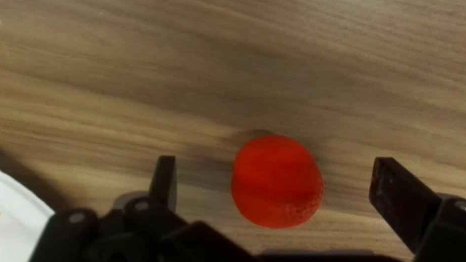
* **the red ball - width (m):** 0.042
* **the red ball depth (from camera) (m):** 0.159
